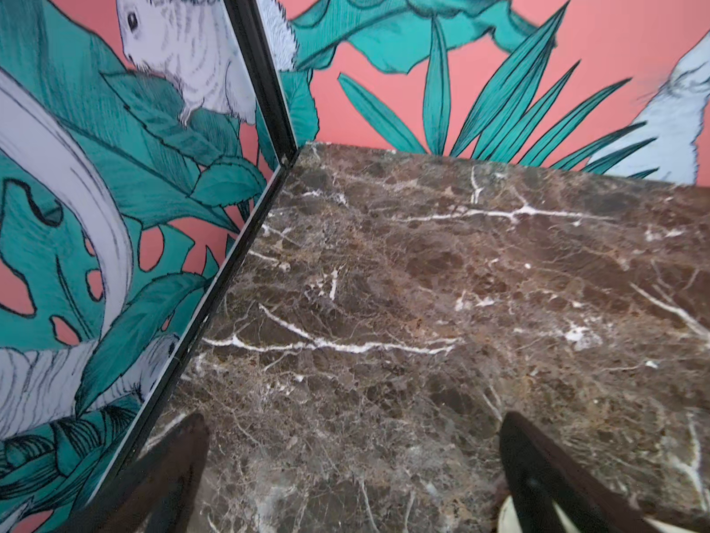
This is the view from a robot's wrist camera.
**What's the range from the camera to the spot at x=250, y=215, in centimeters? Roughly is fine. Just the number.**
51

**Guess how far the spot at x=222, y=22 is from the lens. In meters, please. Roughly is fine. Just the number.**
0.37

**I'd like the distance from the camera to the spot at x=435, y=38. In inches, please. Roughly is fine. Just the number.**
14

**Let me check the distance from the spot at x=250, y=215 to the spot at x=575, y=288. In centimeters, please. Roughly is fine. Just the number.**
47

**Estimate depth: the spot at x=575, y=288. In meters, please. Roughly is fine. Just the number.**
0.34

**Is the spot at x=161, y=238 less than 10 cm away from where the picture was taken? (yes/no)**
no

